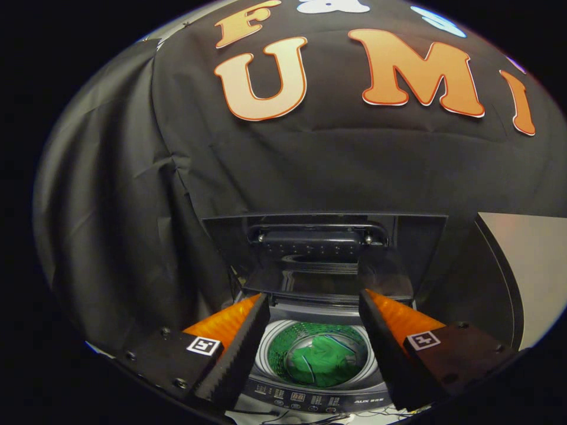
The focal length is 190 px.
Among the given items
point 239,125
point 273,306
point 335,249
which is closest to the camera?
point 335,249

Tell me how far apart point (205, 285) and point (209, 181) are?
0.557 m

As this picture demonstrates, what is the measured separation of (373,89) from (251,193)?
1.888 ft

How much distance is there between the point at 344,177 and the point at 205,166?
0.503 metres

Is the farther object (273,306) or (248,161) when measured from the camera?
(248,161)

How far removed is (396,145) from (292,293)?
0.490m

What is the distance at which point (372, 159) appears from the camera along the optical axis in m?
0.471

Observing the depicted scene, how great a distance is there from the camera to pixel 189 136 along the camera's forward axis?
0.583 m

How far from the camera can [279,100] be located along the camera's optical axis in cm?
45.1

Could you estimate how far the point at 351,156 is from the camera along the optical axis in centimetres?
49.2

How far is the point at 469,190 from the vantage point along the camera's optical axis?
1.223 feet

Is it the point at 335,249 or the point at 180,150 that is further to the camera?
the point at 180,150

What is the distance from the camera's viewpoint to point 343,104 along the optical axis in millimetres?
403

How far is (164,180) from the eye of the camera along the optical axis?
1.913 feet

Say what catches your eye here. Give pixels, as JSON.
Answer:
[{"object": "drum", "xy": [277, 354]}]

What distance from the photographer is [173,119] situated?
1.725ft

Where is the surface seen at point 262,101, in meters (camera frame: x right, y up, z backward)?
(-0.077, 0.374, -0.468)

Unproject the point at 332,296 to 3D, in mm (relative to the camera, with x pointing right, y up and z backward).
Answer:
(84, -175, -305)
